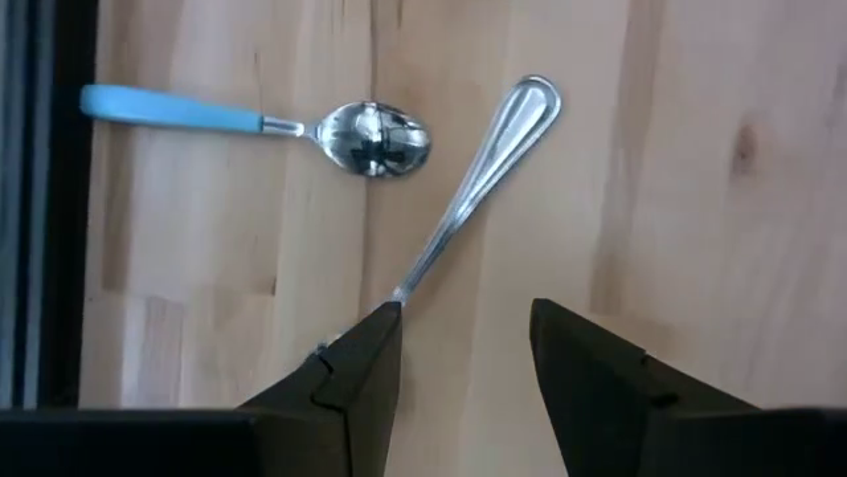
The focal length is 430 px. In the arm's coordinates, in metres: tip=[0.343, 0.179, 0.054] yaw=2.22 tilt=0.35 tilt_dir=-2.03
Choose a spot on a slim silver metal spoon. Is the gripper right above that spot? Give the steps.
Slim silver metal spoon: at (531, 106)
Spot straight below the gripper: (479, 282)
Error right in the picture ≈ 0.020 m
Error up in the picture ≈ 0.070 m
Picture right, in the arm's axes = (cos(yaw), sin(yaw)) = (cos(2.22), sin(2.22)) = (-0.605, 0.797)
Picture up, in the arm's axes = (-sin(yaw), cos(yaw)) = (-0.797, -0.605)
Move = error right × picture right + error up × picture up = 0.020 × (-0.605, 0.797) + 0.070 × (-0.797, -0.605) = (-0.068, -0.026) m
New position = tip + move = (0.343, 0.179) + (-0.068, -0.026) = (0.275, 0.153) m
Length of the move = √((-0.068)² + (-0.026)²) = 0.073 m
Lined up (within 0.02 m)? 0.073 ≥ 0.02, so no
